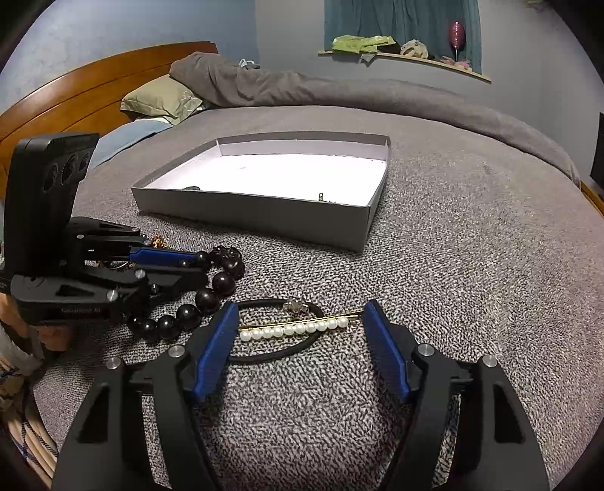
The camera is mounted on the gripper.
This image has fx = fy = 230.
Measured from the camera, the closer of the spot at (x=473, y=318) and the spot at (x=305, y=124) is the spot at (x=473, y=318).
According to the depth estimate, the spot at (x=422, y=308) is 12 centimetres from the camera.
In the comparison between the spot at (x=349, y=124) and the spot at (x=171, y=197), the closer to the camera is the spot at (x=171, y=197).
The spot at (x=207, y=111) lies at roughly 92 centimetres from the camera.
